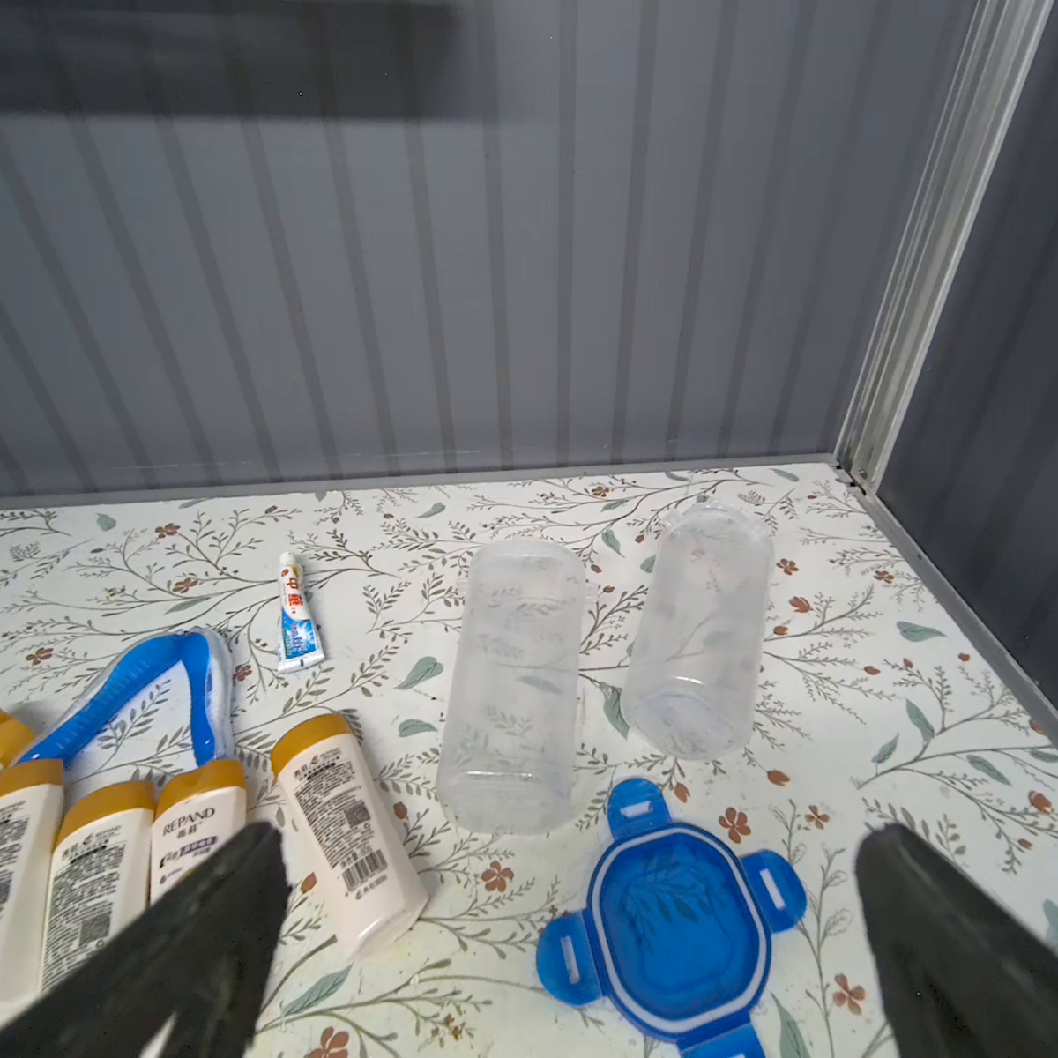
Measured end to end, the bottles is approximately 12.1 cm.
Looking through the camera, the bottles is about 29.4 cm away.
